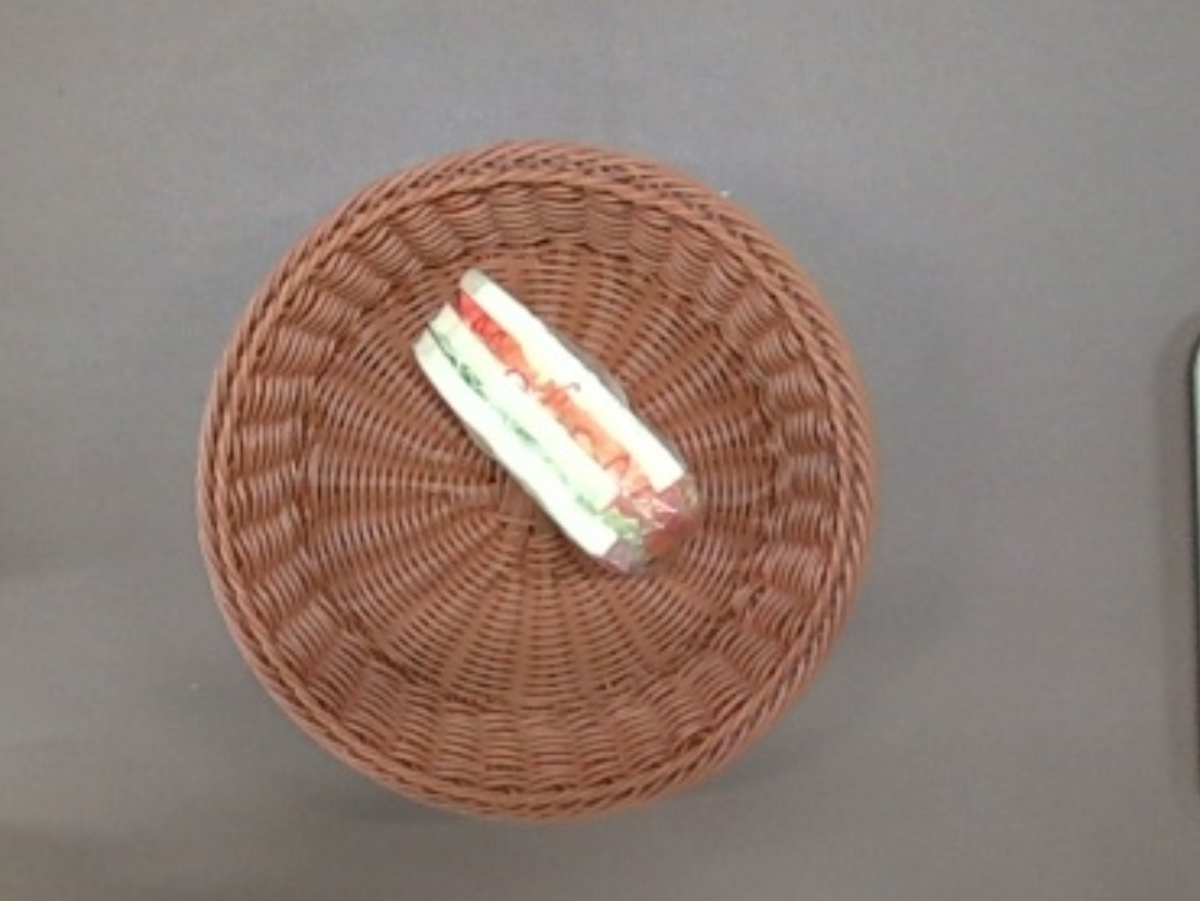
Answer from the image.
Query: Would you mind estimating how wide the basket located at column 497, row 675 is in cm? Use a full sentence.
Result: The breadth of the basket located at column 497, row 675 is about 29.0 centimetres.
